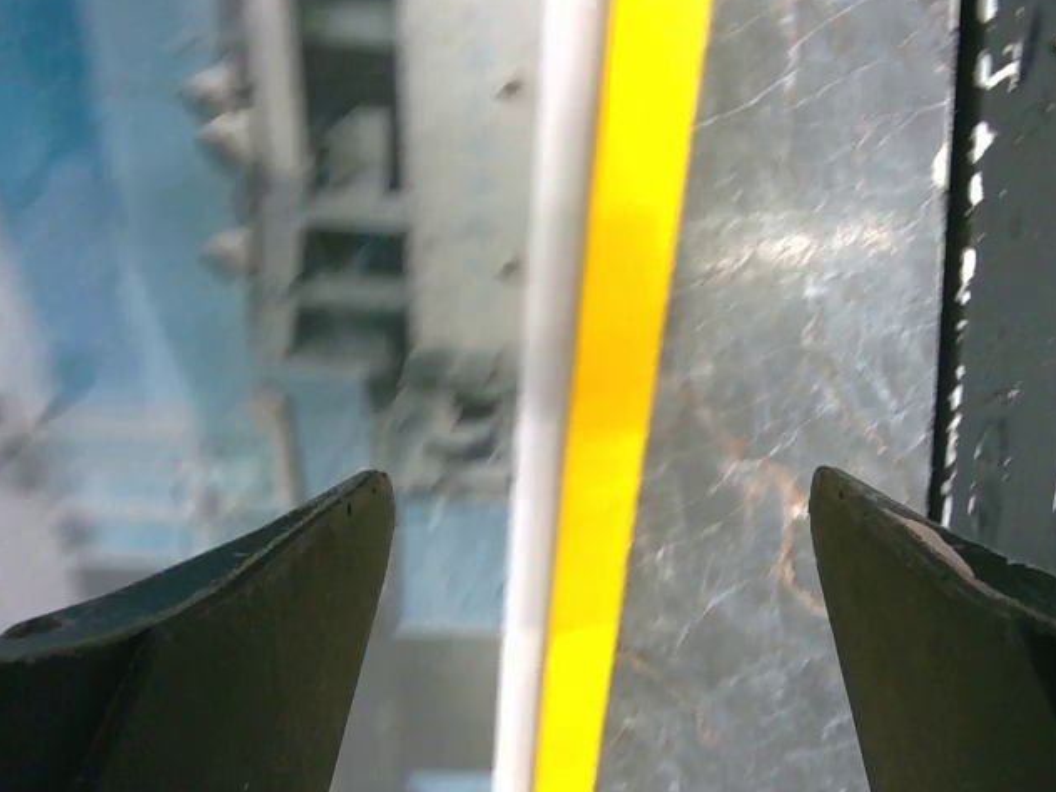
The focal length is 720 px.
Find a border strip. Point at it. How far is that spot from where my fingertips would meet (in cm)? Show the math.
Where the fingertips would meet: pixel (598, 485), depth ≈ 14.9 cm
Border strip: pixel (619, 391), depth ≈ 20.2 cm
Ahead = object depth − fingertip depth = 20.2 − 14.9 = 5.3 cm
Right of the fingertips ≈ 0.5 cm
Down from the fingertips ≈ -1.9 cm
Distance = √(ahead² + right² + down²) = √(5.3² + 0.5² + (-1.9)²) = 5.7 cm
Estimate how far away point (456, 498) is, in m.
0.206
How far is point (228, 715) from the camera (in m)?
0.084
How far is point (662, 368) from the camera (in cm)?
20.5
